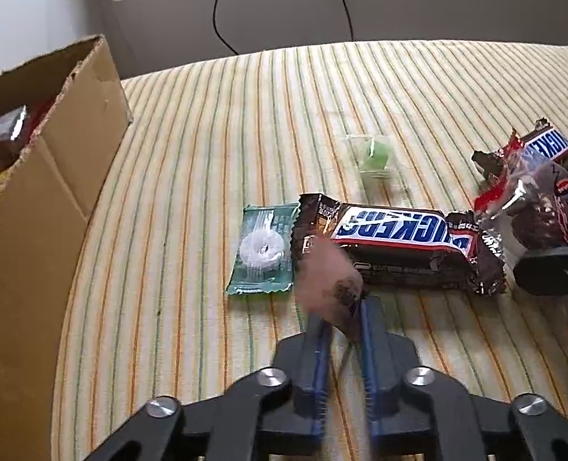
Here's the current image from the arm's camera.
1. Range to pixel (408, 14)?
A. 0.920 m B. 0.503 m C. 1.685 m D. 3.084 m
B.
2. Tell me the distance from the camera to pixel (116, 140).
A. 0.119 m B. 0.341 m C. 0.202 m D. 0.578 m
C.
3. Depth of pixel (328, 322) from the viewer?
A. 0.067 m B. 0.044 m C. 0.102 m
C.
